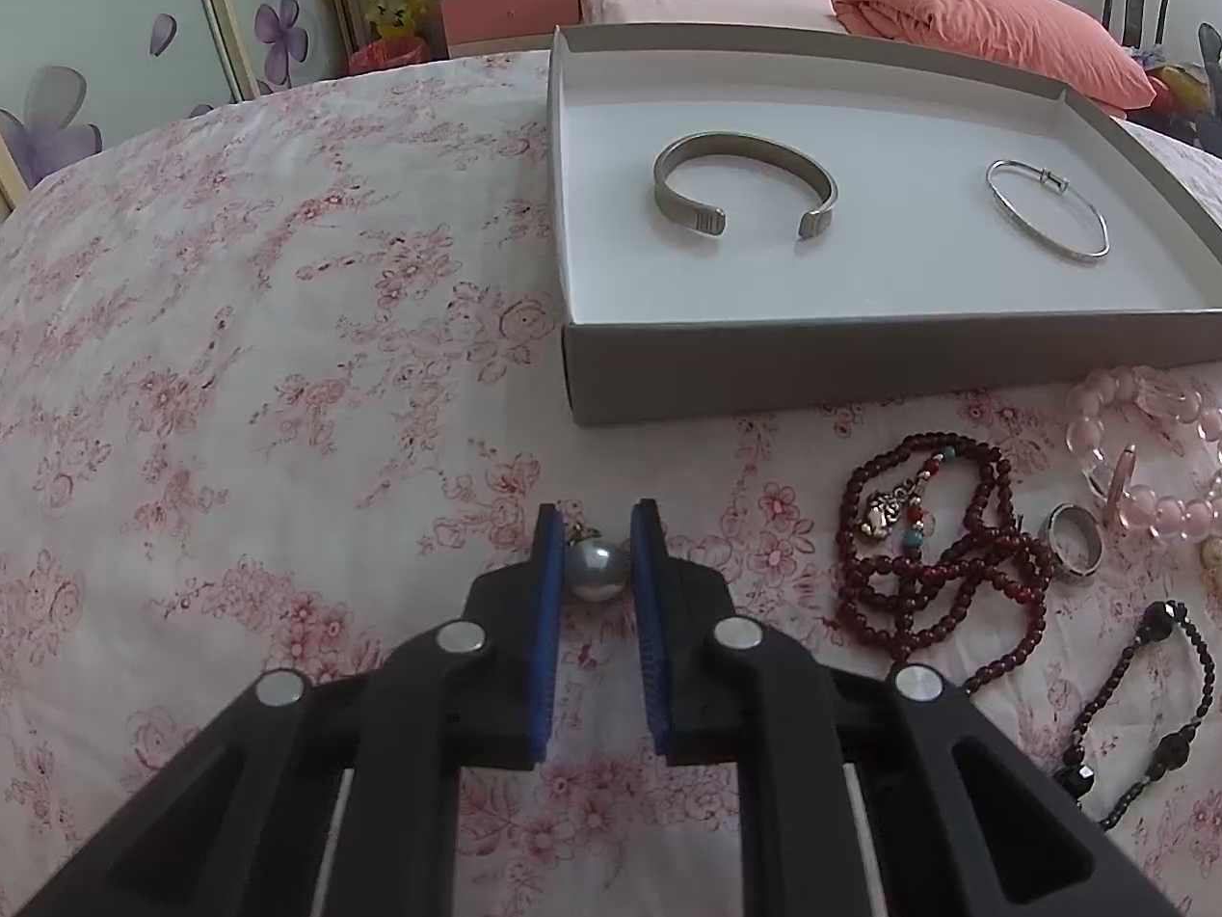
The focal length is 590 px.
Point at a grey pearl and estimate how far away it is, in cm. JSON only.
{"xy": [597, 571], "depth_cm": 11.5}
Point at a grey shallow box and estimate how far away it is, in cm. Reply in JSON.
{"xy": [923, 292], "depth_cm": 17.3}
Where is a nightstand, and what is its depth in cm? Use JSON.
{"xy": [516, 10], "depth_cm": 155.9}
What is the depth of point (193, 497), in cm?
13.4
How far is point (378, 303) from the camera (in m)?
0.178
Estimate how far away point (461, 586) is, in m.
0.121
